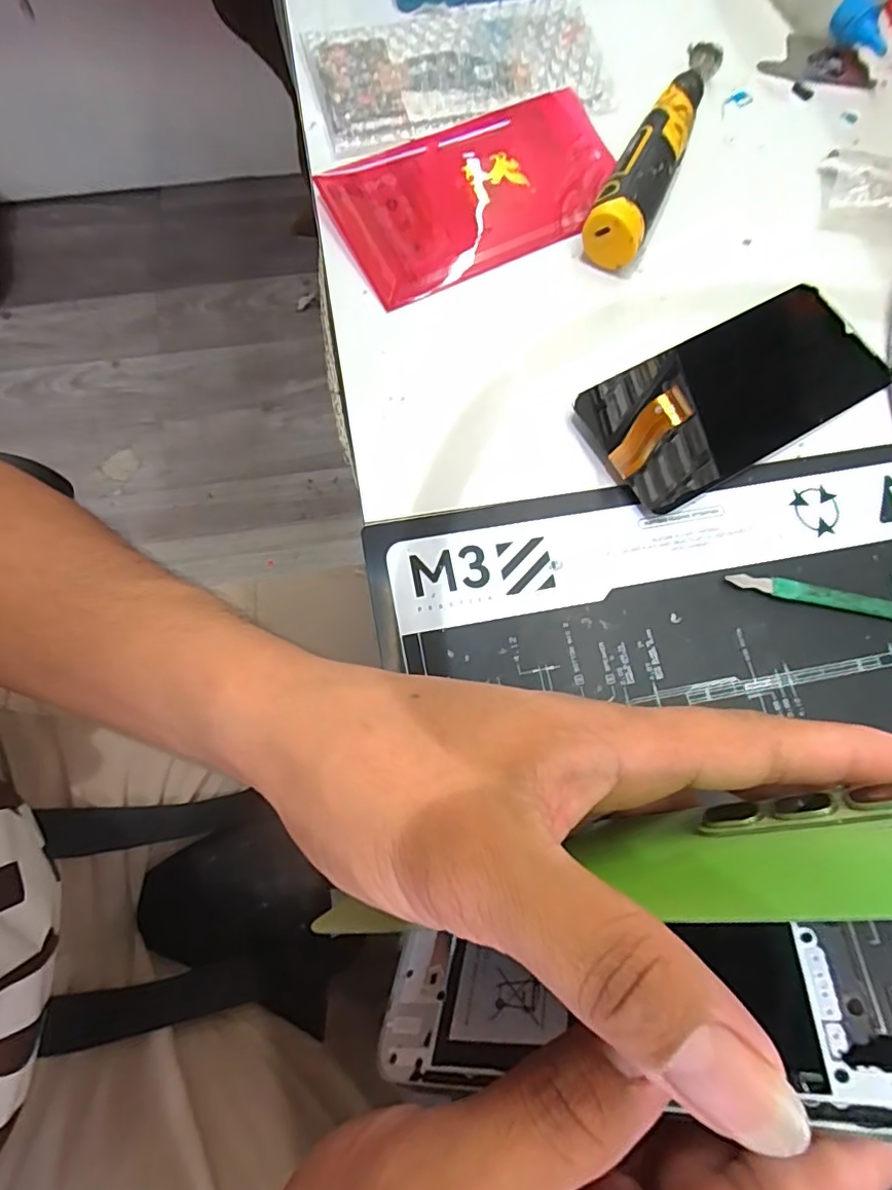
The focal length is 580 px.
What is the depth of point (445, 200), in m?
0.307
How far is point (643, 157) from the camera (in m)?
0.302
